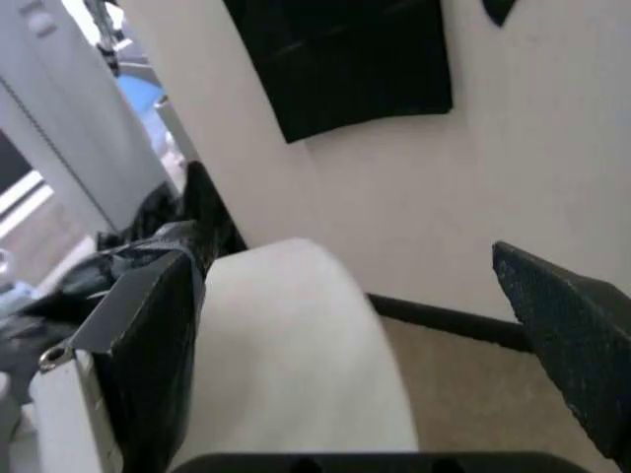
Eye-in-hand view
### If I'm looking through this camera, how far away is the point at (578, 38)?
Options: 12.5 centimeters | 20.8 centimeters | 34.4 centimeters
34.4 centimeters

